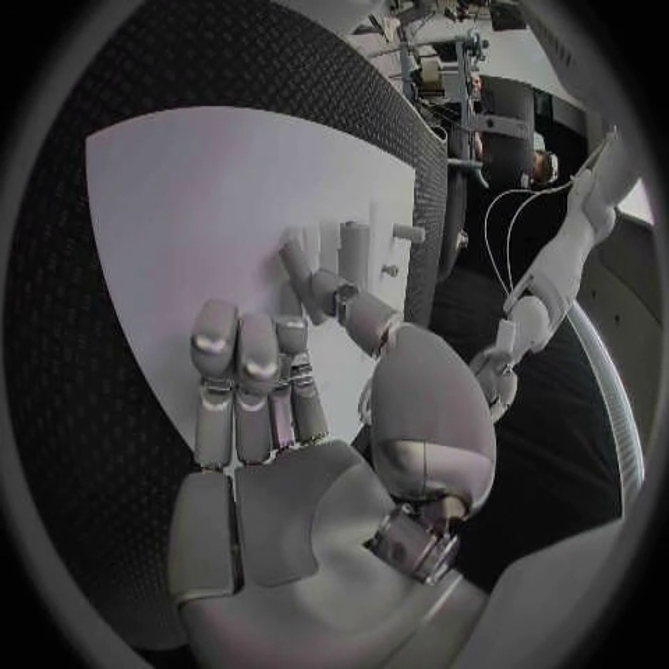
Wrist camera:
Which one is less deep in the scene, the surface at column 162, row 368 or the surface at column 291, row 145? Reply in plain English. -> In the depth comparison of the surface at column 162, row 368 and the surface at column 291, row 145, the closer one is the surface at column 162, row 368.
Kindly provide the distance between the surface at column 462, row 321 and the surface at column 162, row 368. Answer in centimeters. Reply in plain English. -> In the real scene, the surface at column 462, row 321 and the surface at column 162, row 368 are separated by 182.5 cm, point to point.
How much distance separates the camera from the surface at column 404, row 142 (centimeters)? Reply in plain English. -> The range from the camera to the surface at column 404, row 142 is 22.2 cm.
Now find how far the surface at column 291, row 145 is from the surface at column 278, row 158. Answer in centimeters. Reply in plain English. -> Between the surface at column 278, row 158 and the surface at column 291, row 145, the distance is 1.5 cm.
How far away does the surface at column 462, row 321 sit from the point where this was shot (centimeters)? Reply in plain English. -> The surface at column 462, row 321 lies at roughly 140.3 cm from the camera.
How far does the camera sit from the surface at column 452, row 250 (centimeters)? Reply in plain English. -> The distance from the camera to the surface at column 452, row 250 is 124.3 cm.
